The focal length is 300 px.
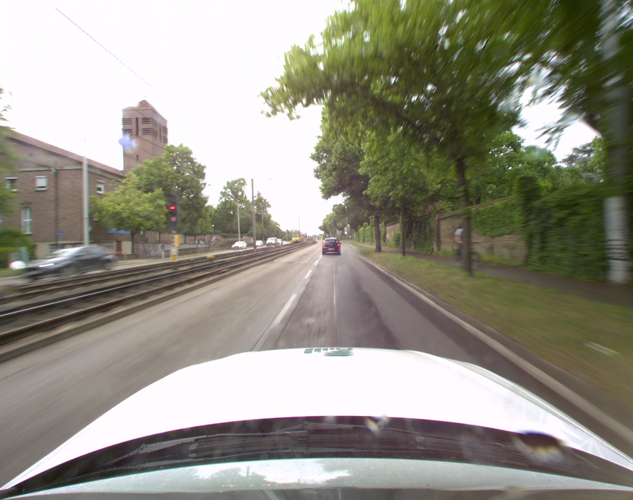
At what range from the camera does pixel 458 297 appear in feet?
20.4

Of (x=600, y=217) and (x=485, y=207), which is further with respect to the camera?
(x=485, y=207)

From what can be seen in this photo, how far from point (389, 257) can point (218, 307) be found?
11345 millimetres

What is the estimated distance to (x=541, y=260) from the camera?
9.42 metres

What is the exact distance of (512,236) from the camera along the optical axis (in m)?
11.5

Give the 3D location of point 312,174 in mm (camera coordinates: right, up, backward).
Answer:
(-278, 6615, -25908)

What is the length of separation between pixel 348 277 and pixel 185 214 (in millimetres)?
41126

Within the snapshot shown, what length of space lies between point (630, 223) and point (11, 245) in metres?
34.1

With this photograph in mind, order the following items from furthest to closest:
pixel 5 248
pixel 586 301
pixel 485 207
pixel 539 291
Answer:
pixel 5 248
pixel 485 207
pixel 539 291
pixel 586 301

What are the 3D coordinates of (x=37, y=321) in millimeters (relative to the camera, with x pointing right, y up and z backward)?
(-5739, -1443, -6411)

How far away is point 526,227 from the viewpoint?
10.3 m

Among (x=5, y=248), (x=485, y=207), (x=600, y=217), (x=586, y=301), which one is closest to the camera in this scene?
(x=586, y=301)

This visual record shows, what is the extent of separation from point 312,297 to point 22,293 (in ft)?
26.9

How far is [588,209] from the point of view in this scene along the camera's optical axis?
765cm

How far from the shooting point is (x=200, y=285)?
9.64 m

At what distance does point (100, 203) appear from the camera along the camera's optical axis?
30450mm

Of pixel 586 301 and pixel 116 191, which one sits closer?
pixel 586 301

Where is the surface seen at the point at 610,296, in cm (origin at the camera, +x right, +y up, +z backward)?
(564, -87, -562)

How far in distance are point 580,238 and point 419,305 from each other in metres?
5.37

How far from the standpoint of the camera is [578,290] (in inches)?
253

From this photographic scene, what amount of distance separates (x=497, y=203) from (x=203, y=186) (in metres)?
42.0

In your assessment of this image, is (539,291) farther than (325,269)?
No

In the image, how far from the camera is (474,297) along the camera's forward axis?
6010mm
